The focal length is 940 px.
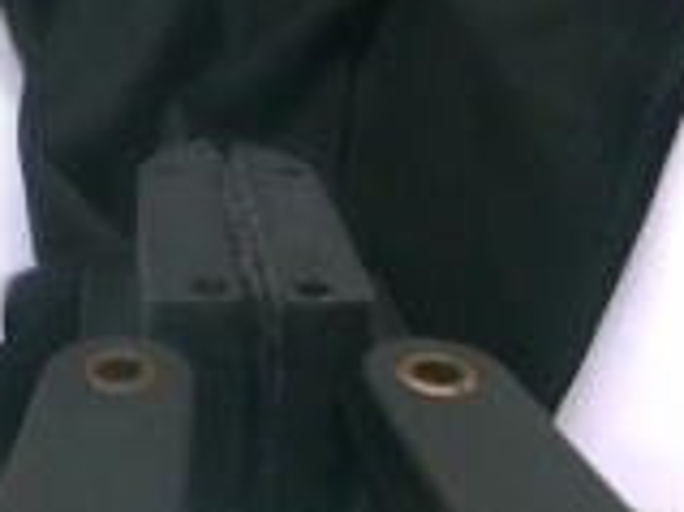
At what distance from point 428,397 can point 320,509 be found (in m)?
0.019

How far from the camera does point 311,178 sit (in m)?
0.106

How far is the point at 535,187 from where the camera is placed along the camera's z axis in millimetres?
219

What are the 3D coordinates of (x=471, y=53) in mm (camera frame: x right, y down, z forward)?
(30, -50, 236)

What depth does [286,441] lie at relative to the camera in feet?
0.272

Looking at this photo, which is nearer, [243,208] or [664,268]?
[243,208]

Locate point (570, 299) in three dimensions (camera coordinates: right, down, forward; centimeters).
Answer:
(4.4, 0.8, 20.5)

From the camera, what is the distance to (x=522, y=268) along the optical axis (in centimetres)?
20.7

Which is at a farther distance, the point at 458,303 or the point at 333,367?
the point at 458,303

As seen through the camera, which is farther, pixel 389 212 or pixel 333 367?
pixel 389 212

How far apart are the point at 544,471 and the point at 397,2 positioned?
19.0 cm

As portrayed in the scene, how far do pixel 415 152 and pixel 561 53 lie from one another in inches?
2.01

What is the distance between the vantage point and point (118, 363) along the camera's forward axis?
72mm

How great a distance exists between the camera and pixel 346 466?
0.275 feet

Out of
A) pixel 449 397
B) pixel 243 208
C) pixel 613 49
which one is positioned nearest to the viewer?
pixel 449 397

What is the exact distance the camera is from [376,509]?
0.258 ft

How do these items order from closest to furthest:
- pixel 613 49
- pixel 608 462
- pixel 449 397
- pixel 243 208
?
pixel 449 397
pixel 243 208
pixel 608 462
pixel 613 49

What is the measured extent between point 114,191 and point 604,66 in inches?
4.92

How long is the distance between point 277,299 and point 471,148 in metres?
0.148

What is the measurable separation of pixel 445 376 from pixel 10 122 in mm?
157

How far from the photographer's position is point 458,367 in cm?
7.7

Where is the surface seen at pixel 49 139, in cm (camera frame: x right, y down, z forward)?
(-6.1, -2.4, 18.9)

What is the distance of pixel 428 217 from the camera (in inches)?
8.28
